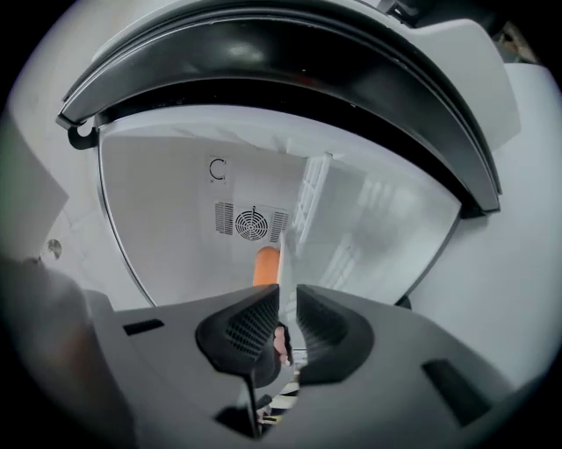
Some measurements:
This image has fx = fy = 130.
Query: Taking pixel <276, 128> as the reference, how far behind it is pixel <350, 203> in depth?
A) 642 mm
B) 1078 mm
C) 383 mm
D) 228 mm
Result: D)
Query: Taking pixel <200, 124> as the reference, how far behind it is pixel <339, 210> in depth?
A) 237 mm
B) 167 mm
Result: A)
Query: Between pixel <385, 254> and pixel <194, 209>, which is further from where the shot was taken?
A) pixel <194, 209>
B) pixel <385, 254>
Result: A)
Query: Find the distance between pixel <249, 117> and pixel <339, 210>.
A) 562 mm
B) 289 mm
Result: B)
